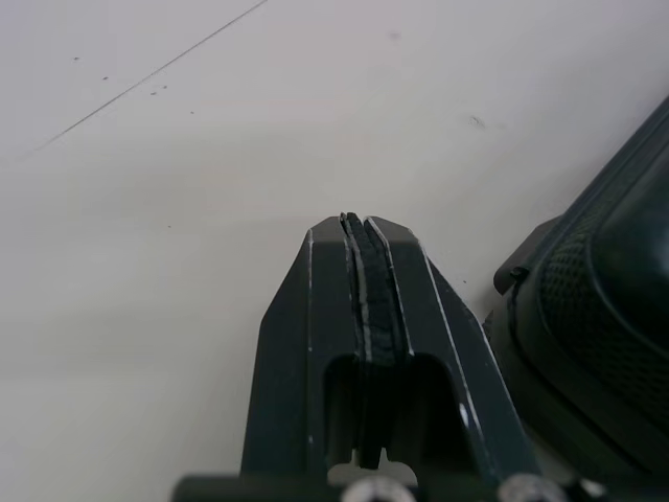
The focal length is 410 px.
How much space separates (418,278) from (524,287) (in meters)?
0.030

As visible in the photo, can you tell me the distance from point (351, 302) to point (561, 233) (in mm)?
53

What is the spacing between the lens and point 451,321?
0.061 metres

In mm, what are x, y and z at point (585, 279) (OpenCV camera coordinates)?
(42, 5, 68)

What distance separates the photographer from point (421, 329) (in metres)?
0.058

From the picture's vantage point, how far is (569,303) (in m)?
0.071

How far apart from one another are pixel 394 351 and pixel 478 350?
1.2 centimetres

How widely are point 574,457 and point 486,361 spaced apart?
4.5 centimetres

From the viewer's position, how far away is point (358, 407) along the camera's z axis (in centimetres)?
6.1

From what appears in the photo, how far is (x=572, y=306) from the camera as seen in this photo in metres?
0.071

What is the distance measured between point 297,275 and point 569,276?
1.87 inches

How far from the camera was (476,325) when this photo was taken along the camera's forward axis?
61 mm

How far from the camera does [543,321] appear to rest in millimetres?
75

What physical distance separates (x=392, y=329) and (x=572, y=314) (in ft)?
0.113

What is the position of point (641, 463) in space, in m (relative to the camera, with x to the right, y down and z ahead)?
(0.053, 0.037, 0.070)

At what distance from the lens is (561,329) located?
72 mm

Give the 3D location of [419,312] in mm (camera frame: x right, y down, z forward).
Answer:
(13, 9, 61)

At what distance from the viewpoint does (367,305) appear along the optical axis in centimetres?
6.3
